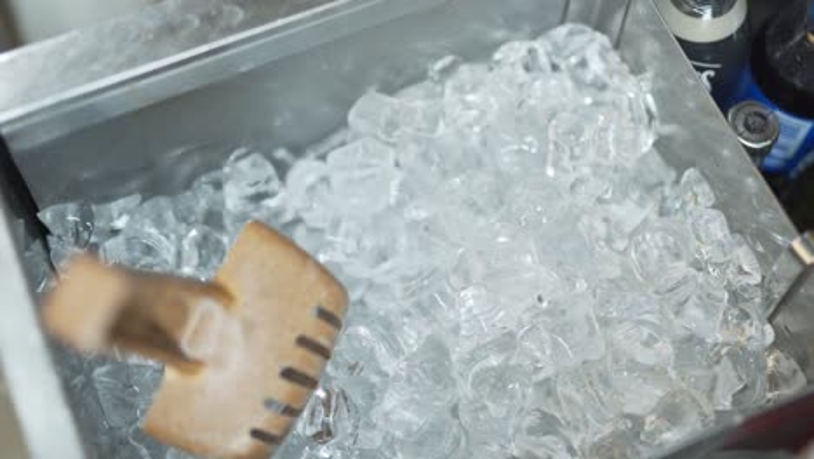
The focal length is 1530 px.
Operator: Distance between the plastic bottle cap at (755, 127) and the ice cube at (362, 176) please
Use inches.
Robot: 7.1 inches
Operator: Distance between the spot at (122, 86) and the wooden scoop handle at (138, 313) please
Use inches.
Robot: 6.5 inches
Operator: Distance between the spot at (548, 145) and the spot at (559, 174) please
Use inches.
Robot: 0.6 inches
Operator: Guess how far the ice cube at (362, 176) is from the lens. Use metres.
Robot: 0.688 metres
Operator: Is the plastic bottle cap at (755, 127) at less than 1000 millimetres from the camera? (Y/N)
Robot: Y
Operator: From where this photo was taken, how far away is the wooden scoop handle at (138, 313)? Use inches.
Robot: 20.0 inches
